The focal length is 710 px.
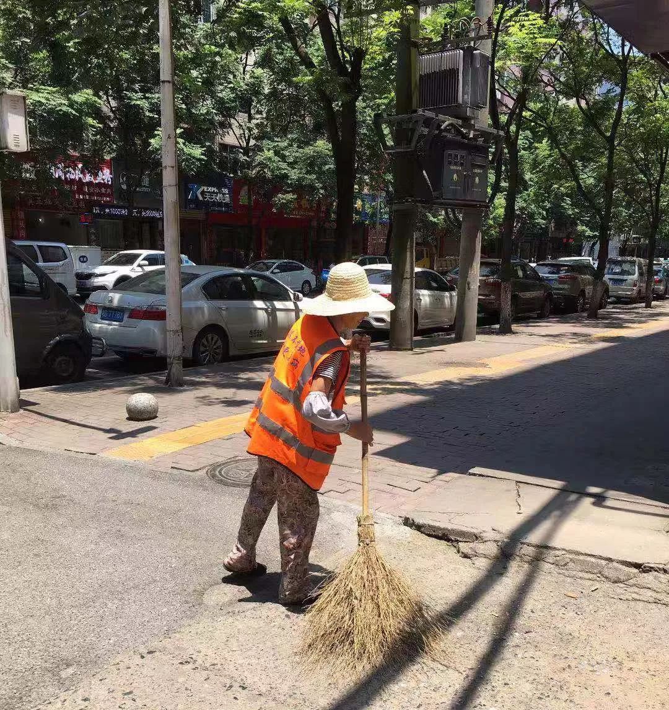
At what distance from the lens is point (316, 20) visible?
39.8 feet

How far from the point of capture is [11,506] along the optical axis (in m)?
4.92

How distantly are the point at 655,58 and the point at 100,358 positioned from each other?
28.6 ft

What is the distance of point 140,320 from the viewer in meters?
9.76

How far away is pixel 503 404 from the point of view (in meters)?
8.26

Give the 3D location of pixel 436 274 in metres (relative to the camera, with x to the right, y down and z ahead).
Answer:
(2.26, -1.78, 15.63)

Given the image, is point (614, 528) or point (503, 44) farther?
point (503, 44)

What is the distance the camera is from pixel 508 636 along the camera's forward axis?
3.44 m

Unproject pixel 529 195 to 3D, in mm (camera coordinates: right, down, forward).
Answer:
(10115, -8266, 36656)

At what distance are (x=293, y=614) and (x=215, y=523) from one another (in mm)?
1306

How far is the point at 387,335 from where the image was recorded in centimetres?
1517

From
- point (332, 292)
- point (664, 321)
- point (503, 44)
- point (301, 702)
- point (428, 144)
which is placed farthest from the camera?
point (664, 321)

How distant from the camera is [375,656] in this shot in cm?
316

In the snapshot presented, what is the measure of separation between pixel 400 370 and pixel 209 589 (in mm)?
6983

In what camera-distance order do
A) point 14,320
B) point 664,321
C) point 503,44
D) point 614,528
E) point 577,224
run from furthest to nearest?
point 577,224
point 664,321
point 503,44
point 14,320
point 614,528

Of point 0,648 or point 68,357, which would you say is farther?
point 68,357

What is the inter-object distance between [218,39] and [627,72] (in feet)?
35.0

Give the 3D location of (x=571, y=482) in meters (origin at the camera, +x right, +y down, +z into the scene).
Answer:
(1.84, 0.99, 5.48)

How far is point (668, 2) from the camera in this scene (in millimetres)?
5676

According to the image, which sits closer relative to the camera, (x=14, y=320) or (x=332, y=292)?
(x=332, y=292)

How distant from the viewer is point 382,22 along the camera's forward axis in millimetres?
11711

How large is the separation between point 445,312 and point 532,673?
12759mm

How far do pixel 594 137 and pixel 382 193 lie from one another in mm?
15454
